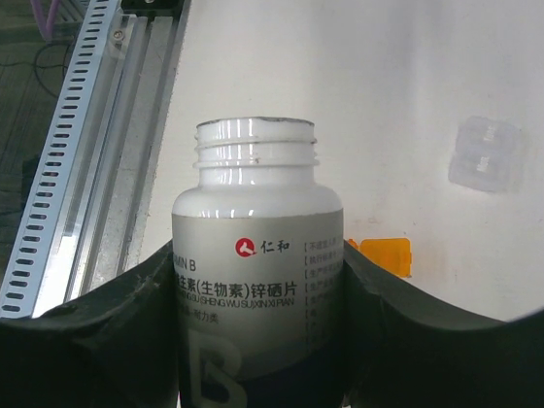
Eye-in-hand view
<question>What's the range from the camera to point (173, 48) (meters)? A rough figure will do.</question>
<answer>0.40 m</answer>
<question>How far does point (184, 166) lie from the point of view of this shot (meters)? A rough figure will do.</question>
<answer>0.36 m</answer>
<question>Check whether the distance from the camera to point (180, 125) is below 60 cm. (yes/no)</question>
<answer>yes</answer>
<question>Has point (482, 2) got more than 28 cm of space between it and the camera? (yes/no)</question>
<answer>yes</answer>
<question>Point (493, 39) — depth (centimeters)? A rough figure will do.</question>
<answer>36 cm</answer>
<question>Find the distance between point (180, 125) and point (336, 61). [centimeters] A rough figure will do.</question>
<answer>17 cm</answer>
